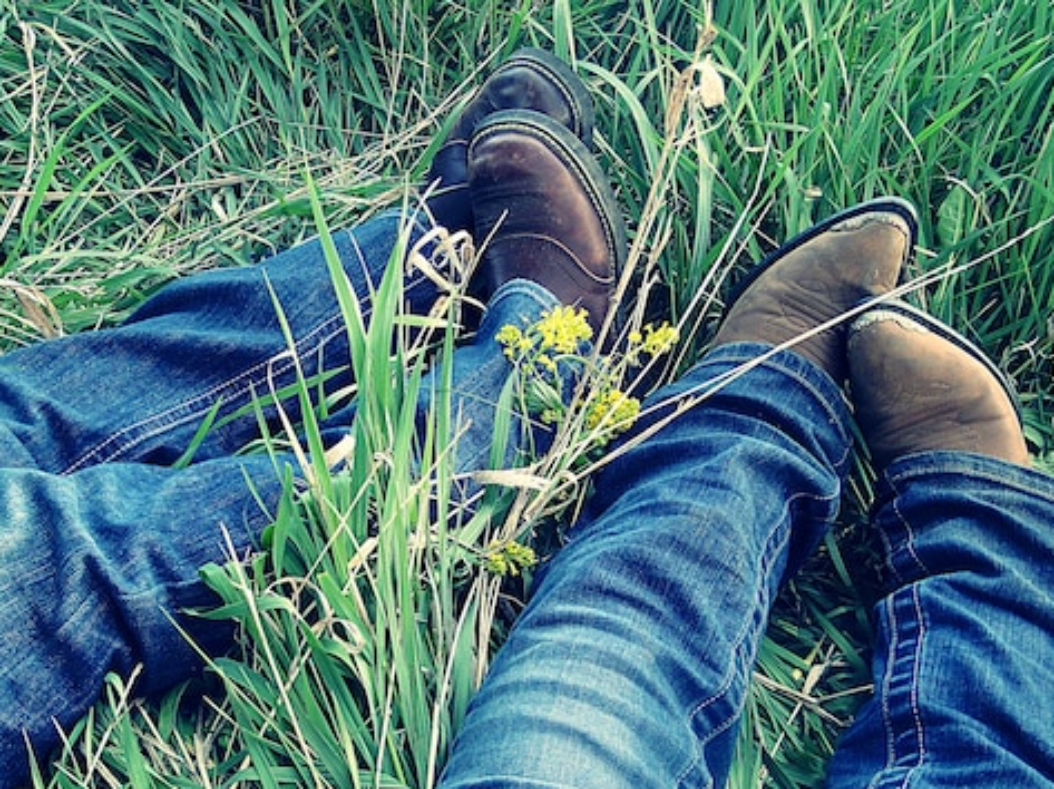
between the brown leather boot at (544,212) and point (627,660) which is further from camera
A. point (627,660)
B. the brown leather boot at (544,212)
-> B. the brown leather boot at (544,212)
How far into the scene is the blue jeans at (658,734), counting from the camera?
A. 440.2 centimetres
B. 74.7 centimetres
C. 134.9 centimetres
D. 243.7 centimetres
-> B. 74.7 centimetres
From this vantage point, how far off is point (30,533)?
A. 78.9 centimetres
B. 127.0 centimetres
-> A. 78.9 centimetres
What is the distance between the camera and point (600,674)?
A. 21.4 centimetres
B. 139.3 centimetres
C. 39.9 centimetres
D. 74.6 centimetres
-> D. 74.6 centimetres
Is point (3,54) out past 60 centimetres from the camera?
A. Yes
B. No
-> A. Yes
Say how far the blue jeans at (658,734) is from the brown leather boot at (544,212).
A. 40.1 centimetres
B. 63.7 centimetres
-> A. 40.1 centimetres
